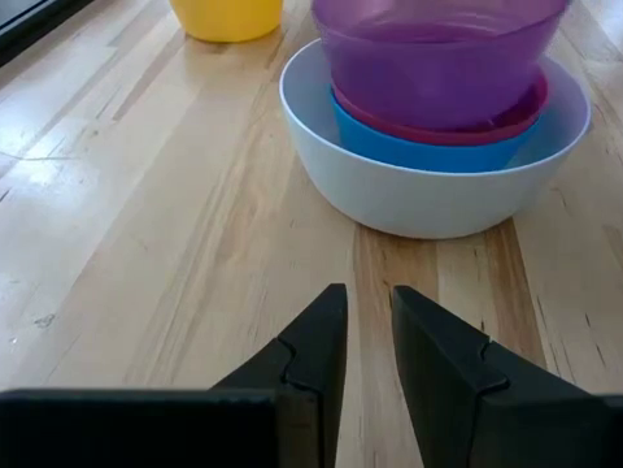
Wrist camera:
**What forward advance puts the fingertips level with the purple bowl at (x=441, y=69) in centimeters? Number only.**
8.9

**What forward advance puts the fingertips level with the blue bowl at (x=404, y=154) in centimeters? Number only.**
10.3

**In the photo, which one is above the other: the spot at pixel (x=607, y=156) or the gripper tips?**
the spot at pixel (x=607, y=156)

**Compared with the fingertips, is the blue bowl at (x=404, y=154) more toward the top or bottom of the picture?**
top

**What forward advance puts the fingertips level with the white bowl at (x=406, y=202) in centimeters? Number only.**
8.8

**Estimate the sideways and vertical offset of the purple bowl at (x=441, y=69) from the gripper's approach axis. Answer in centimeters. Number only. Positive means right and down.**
[3.4, -6.2]

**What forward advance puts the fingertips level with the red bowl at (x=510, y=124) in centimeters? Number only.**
10.8

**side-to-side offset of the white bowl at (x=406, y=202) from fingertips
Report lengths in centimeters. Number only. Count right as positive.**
2.2

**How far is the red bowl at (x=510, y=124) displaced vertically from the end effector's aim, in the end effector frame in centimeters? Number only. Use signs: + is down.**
-3.8

